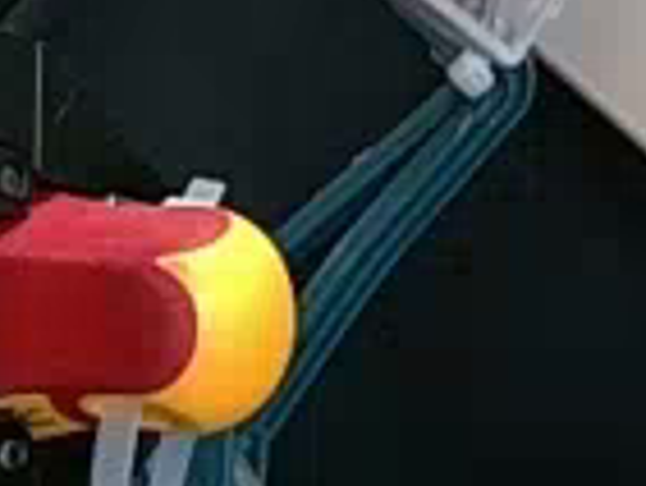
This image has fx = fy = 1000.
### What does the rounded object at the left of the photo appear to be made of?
It appears to be plastic.

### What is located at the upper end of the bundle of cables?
A pale, translucent fitting is located at the upper end of the cables.

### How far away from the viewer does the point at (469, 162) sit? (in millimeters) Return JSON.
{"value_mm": 287}

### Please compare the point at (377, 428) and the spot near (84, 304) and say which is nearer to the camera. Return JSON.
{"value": "spot near (84, 304)"}

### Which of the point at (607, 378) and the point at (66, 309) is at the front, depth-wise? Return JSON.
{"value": "point at (66, 309)"}

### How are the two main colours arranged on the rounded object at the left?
The rounded right end is yellow, while a red section with a curved edge extends to the left.

